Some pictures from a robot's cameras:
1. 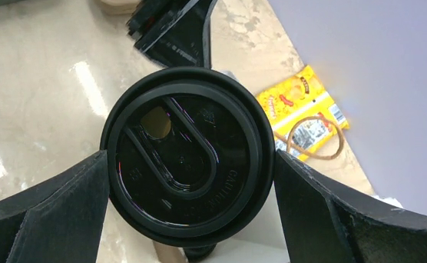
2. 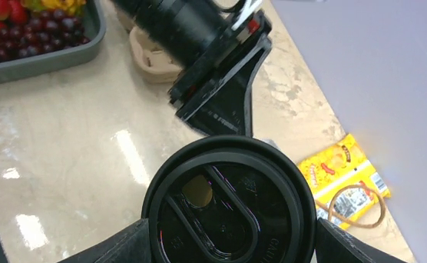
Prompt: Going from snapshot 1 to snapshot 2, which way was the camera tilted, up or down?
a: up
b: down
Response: a

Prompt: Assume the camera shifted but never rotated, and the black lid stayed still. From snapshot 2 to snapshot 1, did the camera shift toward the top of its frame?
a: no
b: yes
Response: a

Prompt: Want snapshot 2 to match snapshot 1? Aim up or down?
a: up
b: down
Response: b

